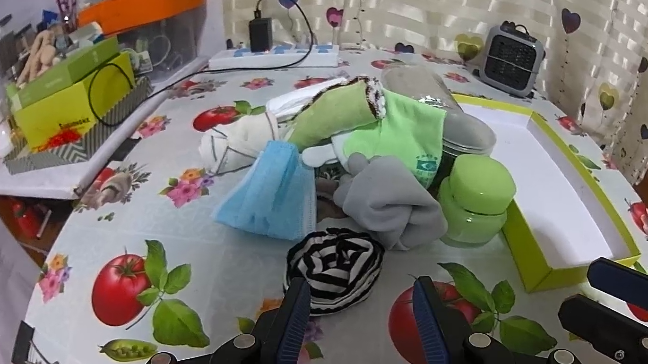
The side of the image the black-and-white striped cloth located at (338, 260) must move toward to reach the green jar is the right.
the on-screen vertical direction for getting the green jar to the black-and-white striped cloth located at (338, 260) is down
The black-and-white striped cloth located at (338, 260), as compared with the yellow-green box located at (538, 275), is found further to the left in the image.
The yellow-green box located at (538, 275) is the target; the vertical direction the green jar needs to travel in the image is down.
